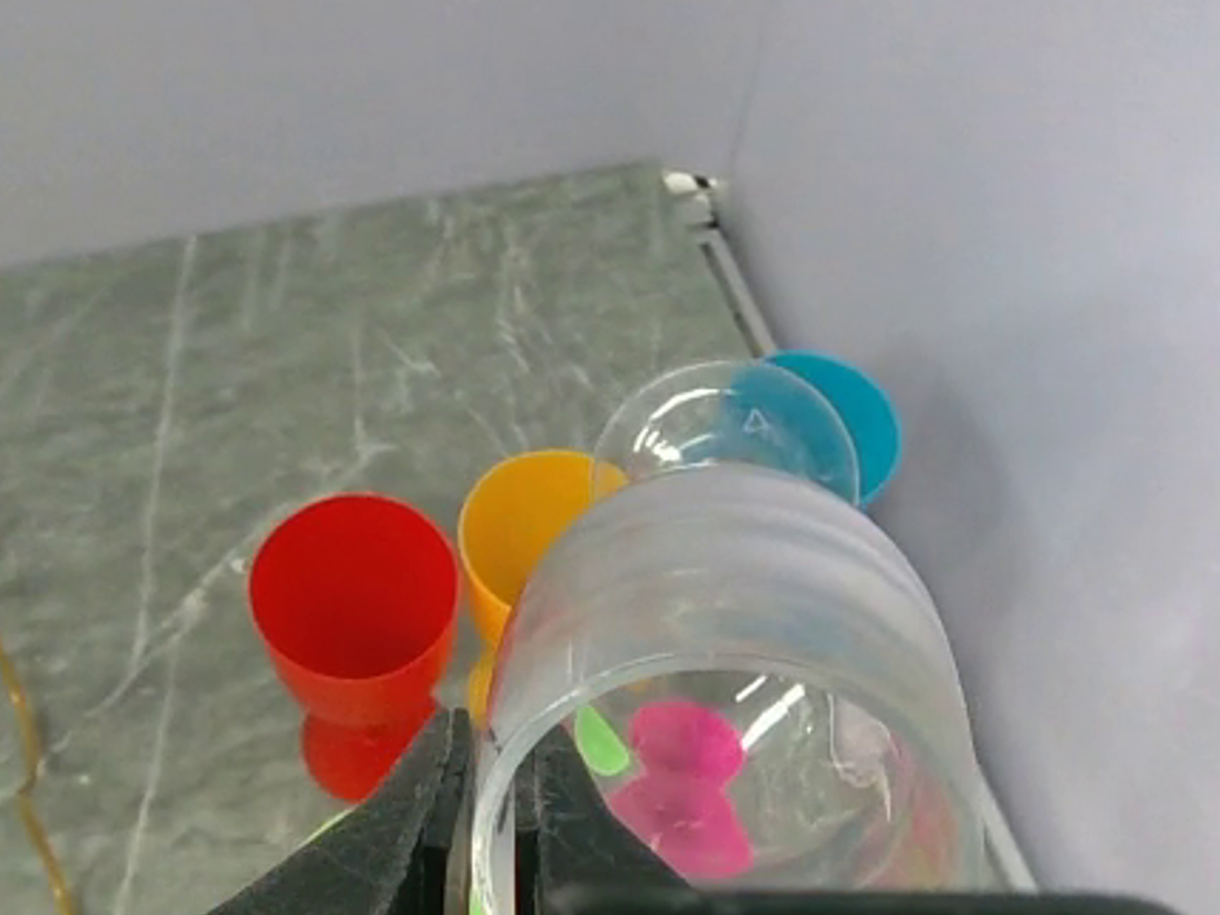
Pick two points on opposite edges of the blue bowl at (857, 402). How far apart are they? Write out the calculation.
Physical size ≈ 6.8 cm
Opposite edges: (811, 353), (891, 477)
Size in pixels = √((891 - 811)² + (477 - 353)²) = 148 px
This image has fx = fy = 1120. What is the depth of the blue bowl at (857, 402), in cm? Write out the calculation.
Depth = focal length × physical size / size in pixels = 1120 × 6.8 / 148 = 51.5 cm
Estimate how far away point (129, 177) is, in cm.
68.4
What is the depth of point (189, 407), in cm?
67.3
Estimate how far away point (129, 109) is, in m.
0.644
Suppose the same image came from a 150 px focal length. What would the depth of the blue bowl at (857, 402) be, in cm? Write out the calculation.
Depth = focal length × physical size / size in pixels = 150 × 6.8 / 148 = 6.9 cm
